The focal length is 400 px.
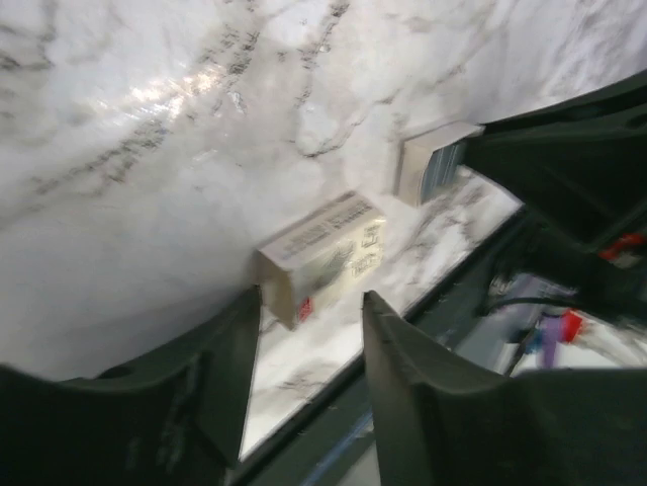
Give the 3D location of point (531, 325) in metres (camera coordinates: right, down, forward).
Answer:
(0.420, 0.159, 0.806)

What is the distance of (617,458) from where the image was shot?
0.029 m

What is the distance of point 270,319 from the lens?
166 mm

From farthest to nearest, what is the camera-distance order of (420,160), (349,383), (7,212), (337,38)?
(349,383)
(420,160)
(337,38)
(7,212)

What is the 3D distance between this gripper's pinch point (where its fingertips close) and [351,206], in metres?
0.043

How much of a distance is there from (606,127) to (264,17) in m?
0.146

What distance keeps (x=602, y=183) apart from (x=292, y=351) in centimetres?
16.3

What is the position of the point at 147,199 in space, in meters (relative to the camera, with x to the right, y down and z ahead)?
(-0.047, -0.013, 0.103)

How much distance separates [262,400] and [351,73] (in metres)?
0.149

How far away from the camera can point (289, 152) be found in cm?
13.3

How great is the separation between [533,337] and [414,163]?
0.813 m

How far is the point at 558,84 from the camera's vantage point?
31.4cm

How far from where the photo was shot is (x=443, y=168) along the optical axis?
0.642 ft

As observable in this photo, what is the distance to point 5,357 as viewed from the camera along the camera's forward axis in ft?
0.308

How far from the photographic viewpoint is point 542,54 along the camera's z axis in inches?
10.27

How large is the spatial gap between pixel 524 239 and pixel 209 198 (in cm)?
39.9

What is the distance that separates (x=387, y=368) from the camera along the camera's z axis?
8.5cm

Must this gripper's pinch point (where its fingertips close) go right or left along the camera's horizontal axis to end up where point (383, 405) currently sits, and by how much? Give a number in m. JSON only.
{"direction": "right", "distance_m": 0.020}

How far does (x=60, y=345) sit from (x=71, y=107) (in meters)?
0.061

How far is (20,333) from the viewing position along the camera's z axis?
0.309ft

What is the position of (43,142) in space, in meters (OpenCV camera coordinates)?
(-0.058, -0.022, 0.081)

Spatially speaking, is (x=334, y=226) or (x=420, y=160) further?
(x=420, y=160)

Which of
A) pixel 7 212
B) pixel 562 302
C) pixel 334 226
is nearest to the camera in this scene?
pixel 7 212

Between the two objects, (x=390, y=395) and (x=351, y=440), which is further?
(x=351, y=440)

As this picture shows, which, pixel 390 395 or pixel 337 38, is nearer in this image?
pixel 390 395

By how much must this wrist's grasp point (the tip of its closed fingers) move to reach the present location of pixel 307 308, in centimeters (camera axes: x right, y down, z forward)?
(-0.1, 0.4, 0.3)

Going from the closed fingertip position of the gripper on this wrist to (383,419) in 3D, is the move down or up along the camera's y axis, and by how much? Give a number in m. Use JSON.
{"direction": "down", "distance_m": 0.022}
